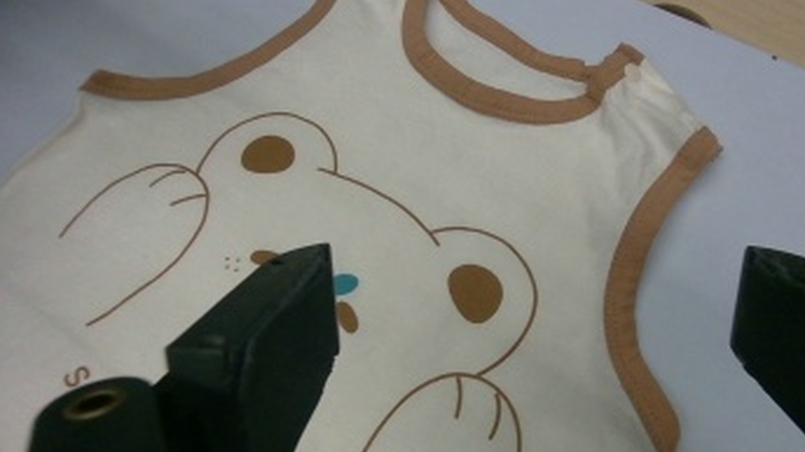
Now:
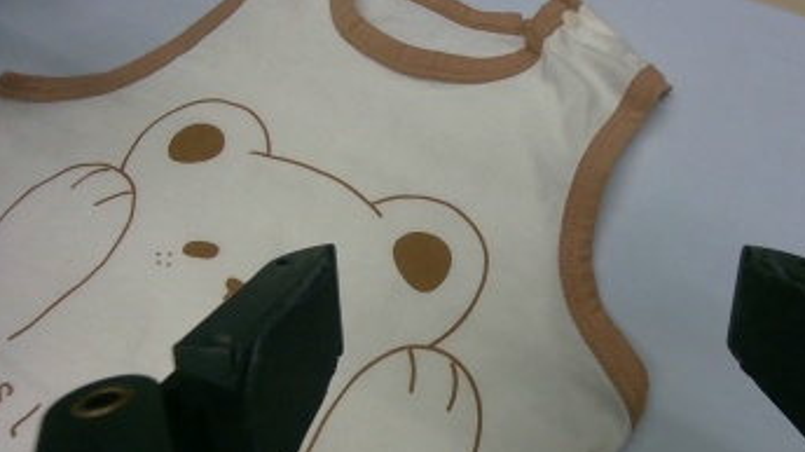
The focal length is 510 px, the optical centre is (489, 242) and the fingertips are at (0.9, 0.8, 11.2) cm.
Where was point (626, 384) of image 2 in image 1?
[659, 433]
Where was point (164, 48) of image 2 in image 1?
[244, 58]
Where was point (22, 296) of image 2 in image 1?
[101, 284]
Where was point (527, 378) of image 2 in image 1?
[566, 415]
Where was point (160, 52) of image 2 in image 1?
[239, 62]
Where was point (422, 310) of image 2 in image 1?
[471, 340]
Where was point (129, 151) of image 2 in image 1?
[205, 155]
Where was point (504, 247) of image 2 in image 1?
[553, 288]
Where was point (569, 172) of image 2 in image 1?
[620, 223]
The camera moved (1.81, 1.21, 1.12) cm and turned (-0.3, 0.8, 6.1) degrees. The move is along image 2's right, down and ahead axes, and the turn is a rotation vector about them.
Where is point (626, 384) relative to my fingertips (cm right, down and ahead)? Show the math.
Same point in image 1: (659, 433)
Lens distortion: small
Corrected for the turn = (659, 433) rotated by (0.3, -0.8, -6.1) degrees = (670, 410)
Shift in x = 670 − 626 = 44 px
Pixels from centre = 670 − 489 = 181 px
Depth = (focal length × move right − pixels from centre × move ahead) ÷ shift = (510 × 1.81 − 181 × 1.12) ÷ 44 = (923.1 − 202.72) ÷ 44 = 720.38 ÷ 44 = 16.4 cm
Right of the camera = (x − centre x) × depth ÷ focal length = (626 − 489) × 16.4 ÷ 510 = 4.4 cm
Down from the camera = (y − centre y) × depth ÷ focal length = (384 − 242) × 16.4 ÷ 510 = 4.6 cm
From the fingertips = (right, down, depth) − fingertips = (4.4, 4.6, 16.4) − (0.9, 0.8, 11.2) = (3.5, 3.8, 5.2) cm
Is that point where the fingertips would close? no
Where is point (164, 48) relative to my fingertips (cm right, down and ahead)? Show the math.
Same point in image 1: (244, 58)
Lens distortion: small
Corrected for the turn = (244, 58) rotated by (0.3, -0.8, -6.1) degrees = (216, 81)
Shift in x = 216 − 164 = 52 px
Pixels from centre = 216 − 489 = -273 px
Depth = (focal length × move right − pixels from centre × move ahead) ÷ shift = (510 × 1.81 − (-273) × 1.12) ÷ 52 = (923.1 − (-305.76)) ÷ 52 = 1228.86 ÷ 52 = 23.6 cm
Right of the camera = (x − centre x) × depth ÷ focal length = (164 − 489) × 23.6 ÷ 510 = -15.0 cm
Down from the camera = (y − centre y) × depth ÷ focal length = (48 − 242) × 23.6 ÷ 510 = -9.0 cm
From the fingertips = (right, down, depth) − fingertips = (-15.0, -9.0, 23.6) − (0.9, 0.8, 11.2) = (-15.9, -9.8, 12.4) cm
Is that point where the fingertips would close? no
